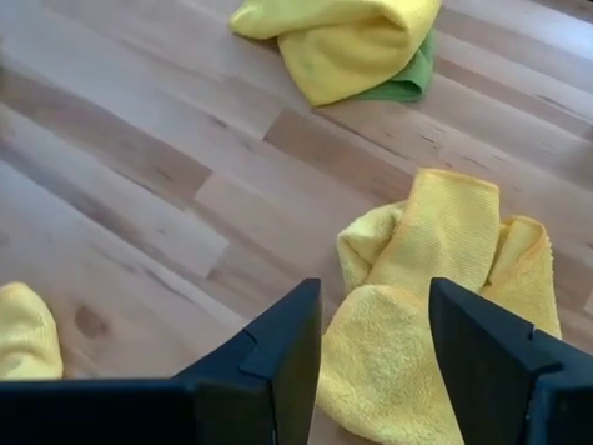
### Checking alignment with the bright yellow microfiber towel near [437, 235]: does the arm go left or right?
right

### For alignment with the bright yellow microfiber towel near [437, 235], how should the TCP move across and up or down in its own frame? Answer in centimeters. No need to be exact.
6 right and 5 down

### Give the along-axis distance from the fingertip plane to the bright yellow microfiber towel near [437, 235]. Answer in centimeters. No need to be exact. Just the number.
17

